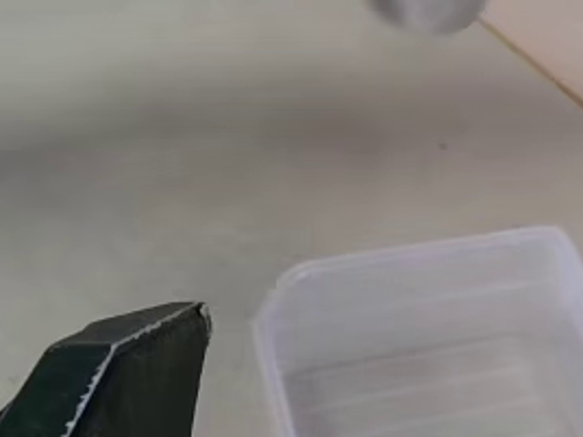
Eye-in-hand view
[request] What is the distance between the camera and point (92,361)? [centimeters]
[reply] The depth of point (92,361) is 7.7cm.
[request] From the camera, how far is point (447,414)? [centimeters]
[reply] Point (447,414) appears at a camera distance of 27.5cm.
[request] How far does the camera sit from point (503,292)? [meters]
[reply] Seen from the camera, point (503,292) lies at a depth of 0.287m.
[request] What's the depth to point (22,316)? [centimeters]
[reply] Relative to the camera, point (22,316) sits at a depth of 30.5cm.
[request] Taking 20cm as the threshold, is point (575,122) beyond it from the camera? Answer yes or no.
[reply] Yes.
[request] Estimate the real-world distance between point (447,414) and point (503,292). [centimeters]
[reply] The Euclidean distance from point (447,414) to point (503,292) measures 4.6cm.
